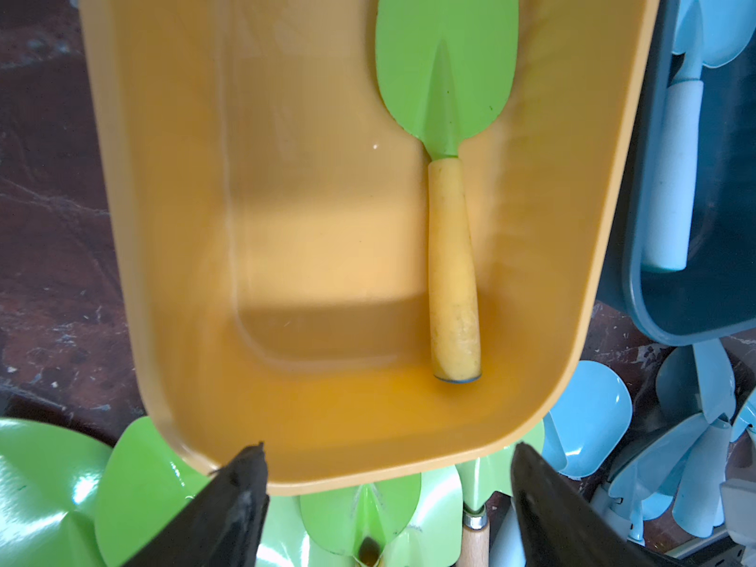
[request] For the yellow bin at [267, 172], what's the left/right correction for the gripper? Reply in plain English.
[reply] The side-to-side move that centers the gripper on the yellow bin at [267, 172] is 54 mm left.
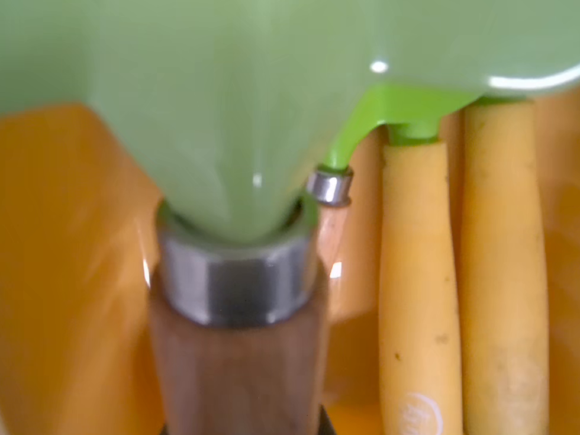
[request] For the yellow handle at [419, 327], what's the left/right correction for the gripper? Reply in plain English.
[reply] The side-to-side move that centers the gripper on the yellow handle at [419, 327] is 47 mm right.
